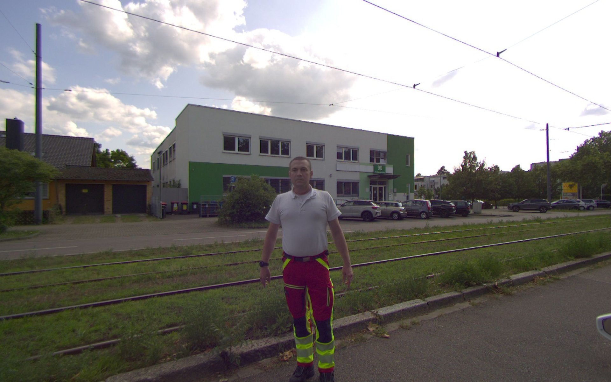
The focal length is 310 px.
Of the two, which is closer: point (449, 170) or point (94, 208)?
point (94, 208)

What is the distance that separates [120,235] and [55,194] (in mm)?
14215

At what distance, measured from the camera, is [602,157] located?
154 feet

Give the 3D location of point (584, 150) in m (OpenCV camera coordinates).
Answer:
(41.85, -6.23, 47.35)

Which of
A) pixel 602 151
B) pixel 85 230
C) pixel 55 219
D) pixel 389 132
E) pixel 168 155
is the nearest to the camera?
pixel 85 230

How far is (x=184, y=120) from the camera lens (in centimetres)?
2800

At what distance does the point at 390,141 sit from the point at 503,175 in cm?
2101

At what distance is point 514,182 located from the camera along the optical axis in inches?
2031

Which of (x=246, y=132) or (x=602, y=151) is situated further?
(x=602, y=151)

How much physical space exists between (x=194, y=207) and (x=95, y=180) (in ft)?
24.4

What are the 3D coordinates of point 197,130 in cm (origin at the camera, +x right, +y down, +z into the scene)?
(-973, -531, 2762)

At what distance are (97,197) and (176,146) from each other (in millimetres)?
9311

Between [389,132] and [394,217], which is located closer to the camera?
[394,217]

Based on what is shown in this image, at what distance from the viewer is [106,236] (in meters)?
12.9

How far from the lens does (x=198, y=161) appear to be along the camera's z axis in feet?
90.7

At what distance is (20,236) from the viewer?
1250 cm

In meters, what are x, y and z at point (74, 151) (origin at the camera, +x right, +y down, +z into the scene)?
(-20.96, -3.61, 28.16)

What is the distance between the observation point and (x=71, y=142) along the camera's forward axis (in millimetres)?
30089

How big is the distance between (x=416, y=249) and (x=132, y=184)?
24.0m

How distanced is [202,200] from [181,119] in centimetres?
947

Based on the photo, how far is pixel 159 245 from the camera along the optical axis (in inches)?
344

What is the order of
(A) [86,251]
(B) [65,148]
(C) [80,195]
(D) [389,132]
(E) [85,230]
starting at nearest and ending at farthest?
(A) [86,251] → (E) [85,230] → (C) [80,195] → (B) [65,148] → (D) [389,132]

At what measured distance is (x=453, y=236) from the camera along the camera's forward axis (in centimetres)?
1100
